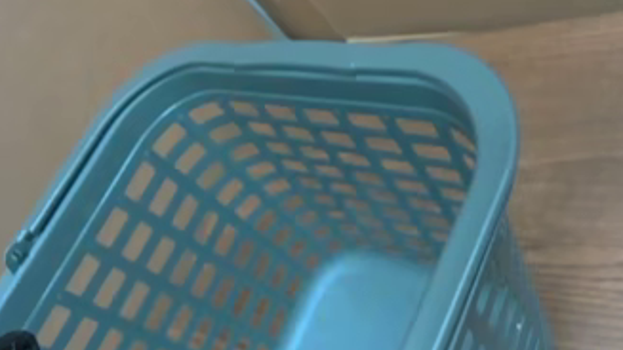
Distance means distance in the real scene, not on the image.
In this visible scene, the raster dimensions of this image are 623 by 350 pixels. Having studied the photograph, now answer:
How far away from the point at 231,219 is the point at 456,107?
10.54 inches

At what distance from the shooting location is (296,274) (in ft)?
1.854

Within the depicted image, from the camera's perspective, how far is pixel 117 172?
0.445 metres

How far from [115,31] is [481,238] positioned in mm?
560

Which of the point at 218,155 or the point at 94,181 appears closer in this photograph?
the point at 94,181

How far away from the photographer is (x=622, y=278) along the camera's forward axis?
0.461 metres

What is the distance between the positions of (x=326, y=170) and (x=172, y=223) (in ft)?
0.411

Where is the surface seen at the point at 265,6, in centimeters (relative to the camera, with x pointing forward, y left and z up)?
(84.7, 6.2, 23.2)

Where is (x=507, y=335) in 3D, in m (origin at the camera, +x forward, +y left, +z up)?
(0.326, -0.105, -0.086)

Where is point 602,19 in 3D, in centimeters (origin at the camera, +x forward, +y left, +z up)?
(59.2, -29.2, 15.5)

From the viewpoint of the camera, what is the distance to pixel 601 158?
520 mm

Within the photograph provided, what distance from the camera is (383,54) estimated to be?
1.030ft

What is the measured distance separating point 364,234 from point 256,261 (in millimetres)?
94

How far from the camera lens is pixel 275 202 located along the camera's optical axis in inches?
20.45

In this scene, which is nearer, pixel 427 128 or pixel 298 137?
pixel 427 128

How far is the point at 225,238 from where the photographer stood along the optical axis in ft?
1.666

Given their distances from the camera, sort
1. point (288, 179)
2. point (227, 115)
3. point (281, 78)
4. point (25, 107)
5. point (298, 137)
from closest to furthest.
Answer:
point (281, 78) → point (298, 137) → point (227, 115) → point (288, 179) → point (25, 107)

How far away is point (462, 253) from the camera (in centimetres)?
23.2

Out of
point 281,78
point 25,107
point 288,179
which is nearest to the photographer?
point 281,78

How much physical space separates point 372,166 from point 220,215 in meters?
0.153

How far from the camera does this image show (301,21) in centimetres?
84.6

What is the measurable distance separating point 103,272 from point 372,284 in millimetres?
231

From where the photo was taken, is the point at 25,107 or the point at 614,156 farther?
the point at 25,107
